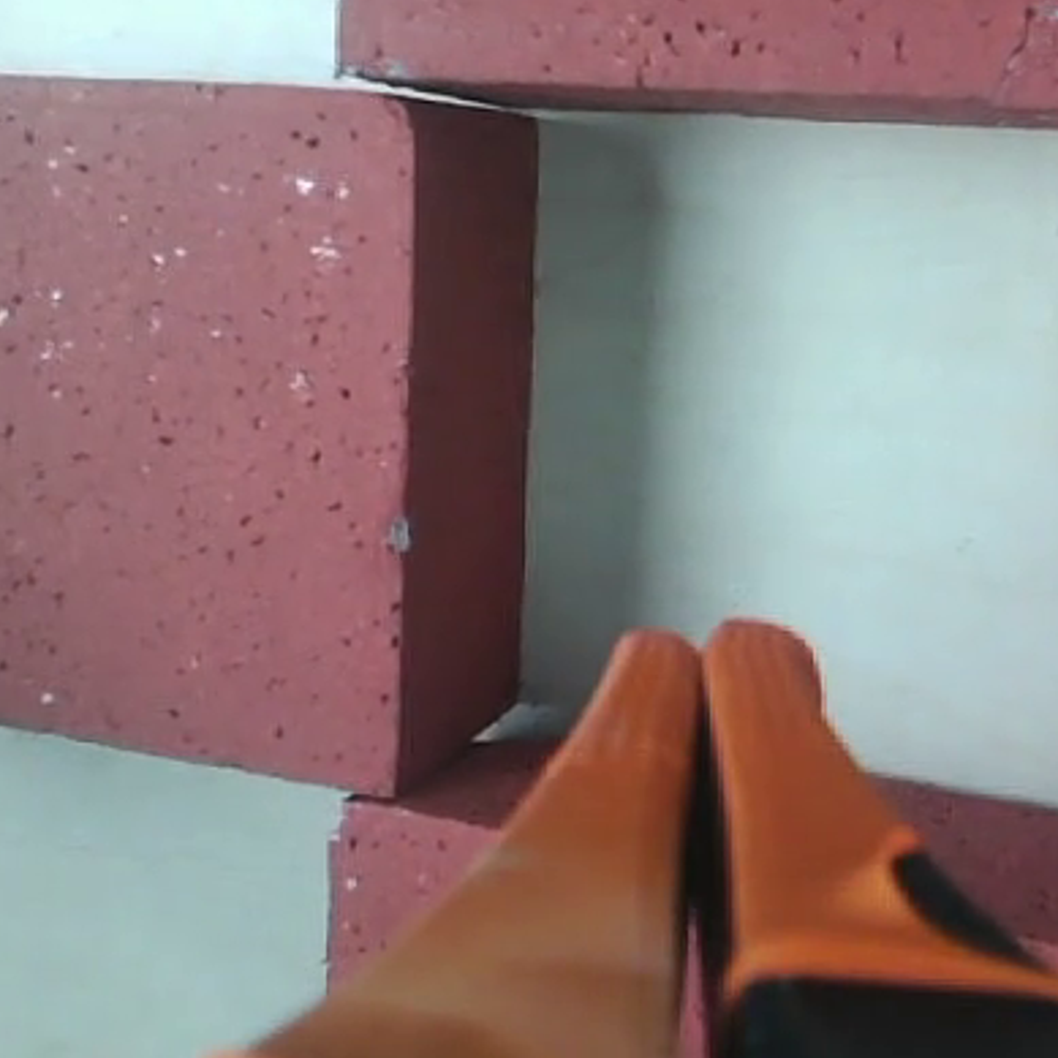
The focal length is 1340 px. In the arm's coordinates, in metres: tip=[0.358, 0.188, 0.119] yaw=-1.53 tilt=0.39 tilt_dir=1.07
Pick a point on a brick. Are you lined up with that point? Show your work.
Brick: pixel (183, 341)
Going straight down, the gripper lands at: (940, 445)
Gap right in the picture ≈ -0.124 m
Gap up in the picture ≈ 0.017 m
Picture right, in the arm's axes = (cos(yaw), sin(yaw)) = (cos(-1.53), sin(-1.53)) = (0.041, -0.999)
Picture up, in the arm's axes = (-sin(yaw), cos(yaw)) = (0.999, 0.041)
Move = gap right × picture right + gap up × picture up = -0.124 × (0.041, -0.999) + 0.017 × (0.999, 0.041) = (0.012, 0.125) m
New position = tip + move = (0.358, 0.188) + (0.012, 0.125) = (0.370, 0.313) m
Distance to move = √(0.012² + 0.125²) = 0.126 m
Lined up (within 0.02 m)? 0.126 ≥ 0.02, so no
